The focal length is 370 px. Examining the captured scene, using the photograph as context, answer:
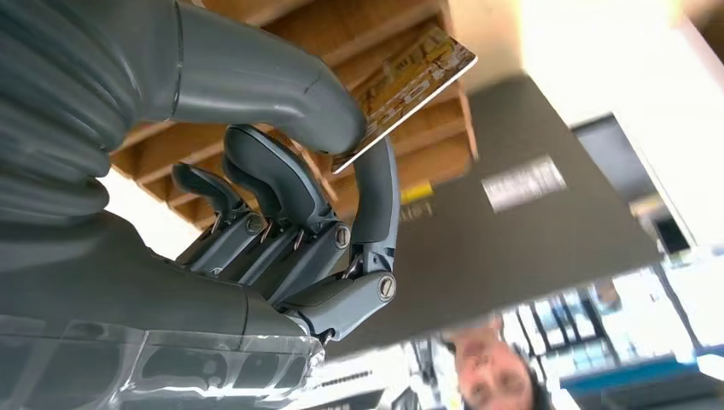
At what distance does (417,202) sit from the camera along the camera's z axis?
362 millimetres

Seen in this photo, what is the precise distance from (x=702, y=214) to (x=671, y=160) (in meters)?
0.076

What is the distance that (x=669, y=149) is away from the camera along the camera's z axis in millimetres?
464

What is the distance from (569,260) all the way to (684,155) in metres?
0.305

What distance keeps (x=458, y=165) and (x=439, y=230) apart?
107mm

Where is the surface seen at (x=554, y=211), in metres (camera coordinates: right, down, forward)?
(0.159, 0.001, 0.301)

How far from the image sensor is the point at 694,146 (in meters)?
0.419

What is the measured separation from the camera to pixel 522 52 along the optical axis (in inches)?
14.59

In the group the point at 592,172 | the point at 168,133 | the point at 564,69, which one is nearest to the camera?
the point at 168,133

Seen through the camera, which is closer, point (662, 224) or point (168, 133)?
point (168, 133)

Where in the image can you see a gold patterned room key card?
[409, 84]

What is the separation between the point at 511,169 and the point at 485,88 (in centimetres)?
11.9

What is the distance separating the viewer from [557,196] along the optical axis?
12.04 inches

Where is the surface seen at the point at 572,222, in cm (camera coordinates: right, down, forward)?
(16.8, 1.0, 29.1)

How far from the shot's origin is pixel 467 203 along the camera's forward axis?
1.107 feet

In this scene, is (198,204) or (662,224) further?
(662,224)

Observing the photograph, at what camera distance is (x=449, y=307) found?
0.975ft

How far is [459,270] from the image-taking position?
309 millimetres
